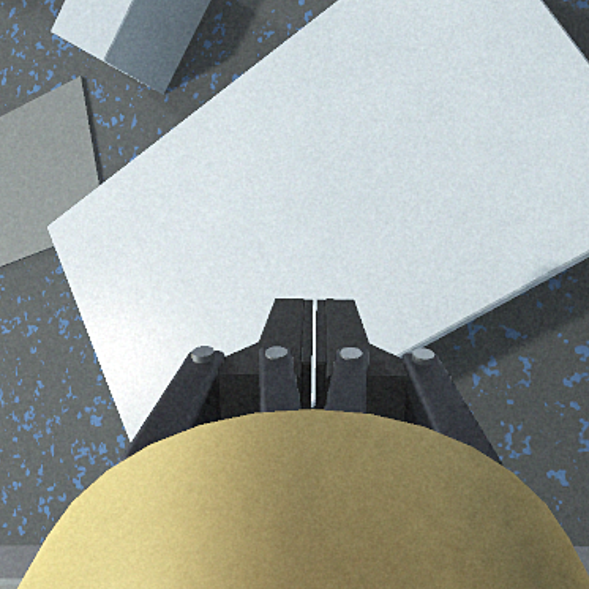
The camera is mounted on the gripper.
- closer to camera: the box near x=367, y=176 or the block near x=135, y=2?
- the box
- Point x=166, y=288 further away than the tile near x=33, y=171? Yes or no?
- no
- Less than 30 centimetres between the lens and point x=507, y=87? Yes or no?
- yes
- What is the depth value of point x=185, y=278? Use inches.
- 8.8 inches
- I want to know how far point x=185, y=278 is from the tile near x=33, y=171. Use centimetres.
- 15.6 centimetres
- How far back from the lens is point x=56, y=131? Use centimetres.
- 31.2 centimetres
